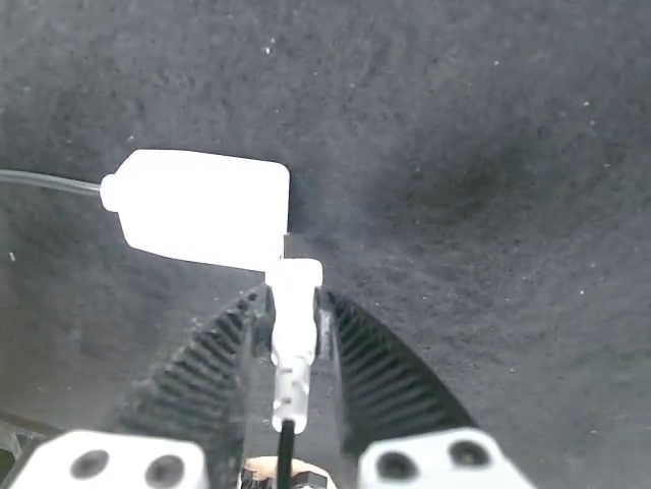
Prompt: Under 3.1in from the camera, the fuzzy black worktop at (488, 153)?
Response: nope

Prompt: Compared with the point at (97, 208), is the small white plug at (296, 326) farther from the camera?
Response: nope

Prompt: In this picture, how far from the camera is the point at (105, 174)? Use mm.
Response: 148

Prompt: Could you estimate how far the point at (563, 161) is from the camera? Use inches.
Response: 5

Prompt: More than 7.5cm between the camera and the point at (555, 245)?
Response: yep

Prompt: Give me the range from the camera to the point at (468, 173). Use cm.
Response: 13

